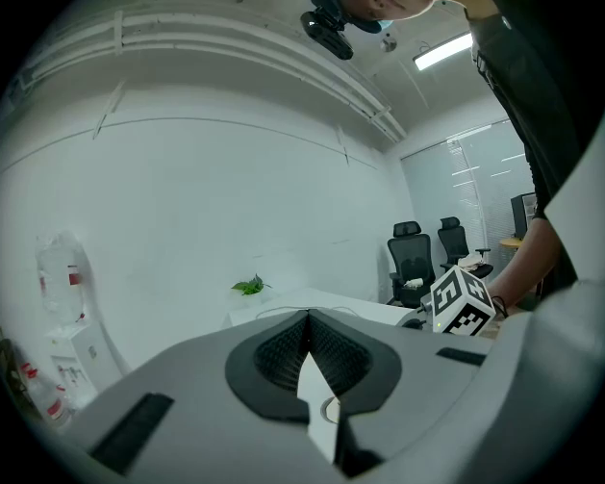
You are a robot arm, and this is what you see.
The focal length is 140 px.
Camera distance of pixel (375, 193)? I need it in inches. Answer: About 80.9 in
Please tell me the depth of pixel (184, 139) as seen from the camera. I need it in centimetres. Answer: About 73.6 cm
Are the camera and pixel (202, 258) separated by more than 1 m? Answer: No
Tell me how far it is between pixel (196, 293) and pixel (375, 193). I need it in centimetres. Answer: About 244.3 cm
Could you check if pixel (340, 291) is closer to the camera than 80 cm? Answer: No
